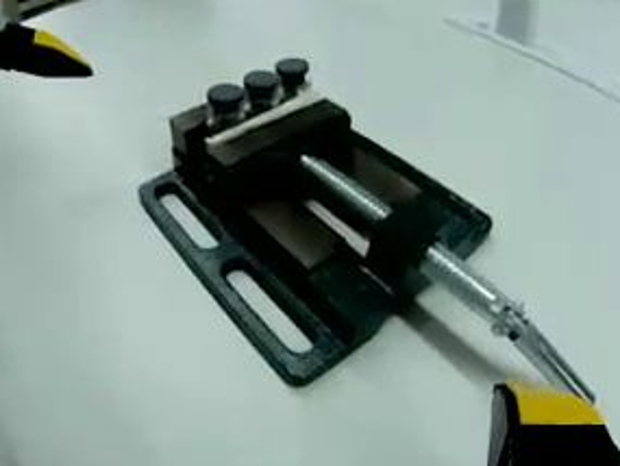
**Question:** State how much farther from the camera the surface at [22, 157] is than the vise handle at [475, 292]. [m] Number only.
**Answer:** 0.118

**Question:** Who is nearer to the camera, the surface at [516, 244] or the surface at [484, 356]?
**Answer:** surface at [484, 356]

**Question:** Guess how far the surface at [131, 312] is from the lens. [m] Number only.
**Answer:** 0.201

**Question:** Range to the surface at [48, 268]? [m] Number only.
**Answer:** 0.216

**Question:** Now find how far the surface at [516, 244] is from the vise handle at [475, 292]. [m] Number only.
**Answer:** 0.084

